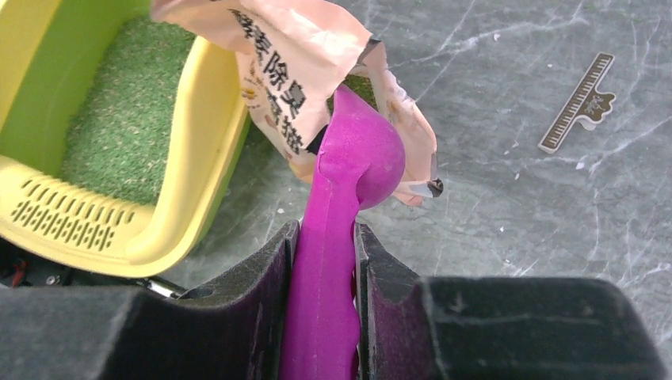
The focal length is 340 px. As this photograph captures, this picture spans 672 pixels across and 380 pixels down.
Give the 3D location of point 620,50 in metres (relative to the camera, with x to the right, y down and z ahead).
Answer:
(0.353, -0.175, 0.431)

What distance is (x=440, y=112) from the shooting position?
0.436 metres

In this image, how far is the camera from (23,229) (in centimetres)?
35.6

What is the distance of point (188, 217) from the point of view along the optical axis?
0.346 meters

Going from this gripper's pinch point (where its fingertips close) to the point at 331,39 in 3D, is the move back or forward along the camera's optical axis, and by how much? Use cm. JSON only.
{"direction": "forward", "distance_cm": 5.5}

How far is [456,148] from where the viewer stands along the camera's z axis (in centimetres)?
42.6

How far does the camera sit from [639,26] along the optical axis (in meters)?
0.435

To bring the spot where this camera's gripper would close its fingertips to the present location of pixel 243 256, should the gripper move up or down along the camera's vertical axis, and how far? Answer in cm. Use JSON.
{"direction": "down", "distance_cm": 6.6}

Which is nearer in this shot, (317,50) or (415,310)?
(415,310)

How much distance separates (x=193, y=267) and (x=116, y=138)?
19.7 cm

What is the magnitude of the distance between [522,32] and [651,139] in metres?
0.202

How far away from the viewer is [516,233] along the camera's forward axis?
40.2cm

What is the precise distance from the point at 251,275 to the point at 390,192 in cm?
10.9

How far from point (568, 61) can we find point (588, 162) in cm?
13.4

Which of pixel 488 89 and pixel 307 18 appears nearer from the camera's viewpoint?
pixel 307 18

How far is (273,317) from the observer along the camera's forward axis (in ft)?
0.274

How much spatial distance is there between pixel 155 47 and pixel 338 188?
1.495 ft

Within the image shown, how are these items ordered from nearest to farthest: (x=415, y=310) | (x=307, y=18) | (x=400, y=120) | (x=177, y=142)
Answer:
(x=415, y=310) < (x=307, y=18) < (x=400, y=120) < (x=177, y=142)

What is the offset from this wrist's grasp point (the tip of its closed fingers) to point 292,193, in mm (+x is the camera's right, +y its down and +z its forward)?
(-56, -12, 284)

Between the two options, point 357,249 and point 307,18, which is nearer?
point 357,249

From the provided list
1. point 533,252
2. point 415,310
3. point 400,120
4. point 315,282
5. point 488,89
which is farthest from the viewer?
point 488,89

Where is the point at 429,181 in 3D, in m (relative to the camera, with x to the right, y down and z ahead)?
(0.072, -0.006, 0.285)

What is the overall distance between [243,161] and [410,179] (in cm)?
24.8

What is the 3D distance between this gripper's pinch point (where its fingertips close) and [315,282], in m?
0.039

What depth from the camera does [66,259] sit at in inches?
13.79

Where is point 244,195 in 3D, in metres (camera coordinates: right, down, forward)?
(-0.124, 0.009, 0.438)

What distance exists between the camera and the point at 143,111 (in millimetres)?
457
